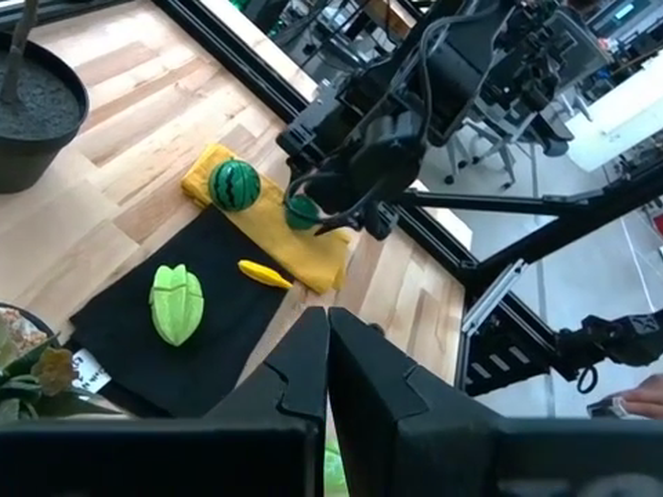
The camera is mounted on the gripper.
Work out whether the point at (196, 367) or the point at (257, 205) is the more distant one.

point at (257, 205)

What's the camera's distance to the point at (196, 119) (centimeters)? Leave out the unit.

60.8

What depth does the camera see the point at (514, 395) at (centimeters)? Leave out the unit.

233.8

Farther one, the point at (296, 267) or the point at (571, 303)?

point at (571, 303)

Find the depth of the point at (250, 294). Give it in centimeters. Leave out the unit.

49.6

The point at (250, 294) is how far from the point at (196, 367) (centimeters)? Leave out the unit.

11.3

